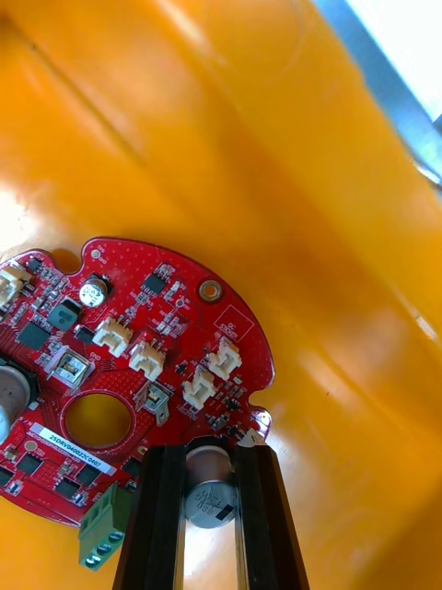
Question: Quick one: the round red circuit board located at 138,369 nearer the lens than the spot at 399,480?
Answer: Yes.

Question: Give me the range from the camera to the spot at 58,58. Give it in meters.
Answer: About 0.096 m.

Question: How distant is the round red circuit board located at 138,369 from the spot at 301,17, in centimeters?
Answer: About 11.4 cm.

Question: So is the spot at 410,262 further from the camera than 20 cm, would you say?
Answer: No.

